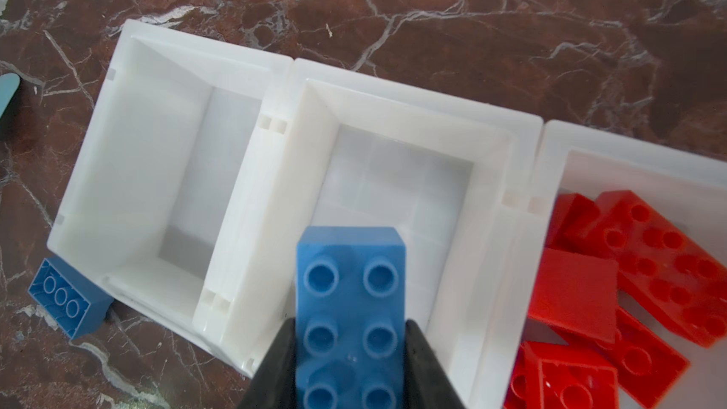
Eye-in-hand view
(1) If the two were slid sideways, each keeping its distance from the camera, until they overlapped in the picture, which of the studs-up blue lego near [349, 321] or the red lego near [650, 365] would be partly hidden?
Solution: the red lego
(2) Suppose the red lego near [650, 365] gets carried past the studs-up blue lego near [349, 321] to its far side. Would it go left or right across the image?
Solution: left
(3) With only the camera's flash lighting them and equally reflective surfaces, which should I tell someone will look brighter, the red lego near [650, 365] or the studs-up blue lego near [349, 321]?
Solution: the studs-up blue lego
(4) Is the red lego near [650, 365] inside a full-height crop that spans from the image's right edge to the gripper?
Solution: yes
